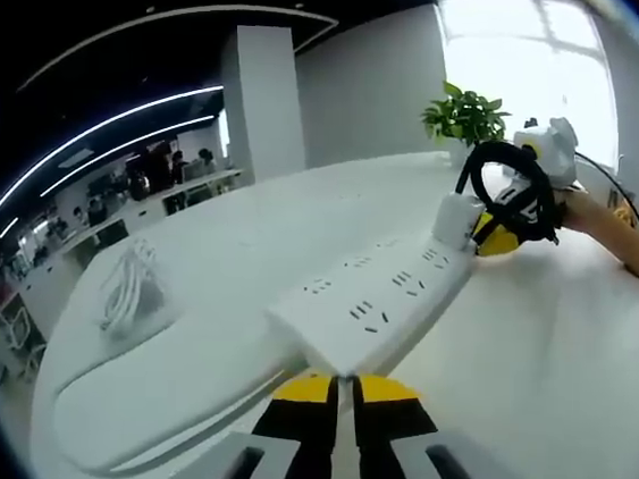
Is it the spot at pixel <217, 344> or the power strip at <373, 299> that's farther from the camera?

The spot at pixel <217, 344> is more distant.

Is it the white charger at <456, 218> or the spot at pixel <330, 396> that's farther from the camera?

The white charger at <456, 218> is more distant.

Is it the spot at pixel <502, 347> or the spot at pixel <378, 64> that's farther from the camera?

The spot at pixel <378, 64> is more distant.

Is it the spot at pixel <250, 251> or the spot at pixel <324, 194> that's farther from the camera?

The spot at pixel <324, 194> is more distant.

What's the distance to the spot at pixel <259, 295> from the camera position?

Somewhere near 9.1 in.

What's the length of the vector from the white charger at <456, 218> to the power strip at <373, 299>?

It's about 4.9 in.

